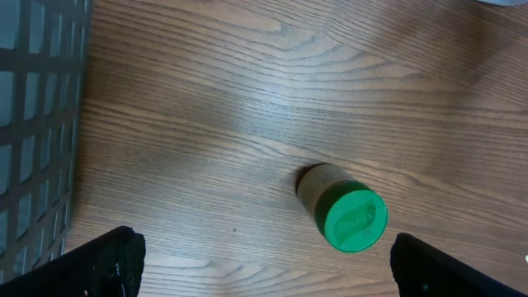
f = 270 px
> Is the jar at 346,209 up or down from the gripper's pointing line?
down
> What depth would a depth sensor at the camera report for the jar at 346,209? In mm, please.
246
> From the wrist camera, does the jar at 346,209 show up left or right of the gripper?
right
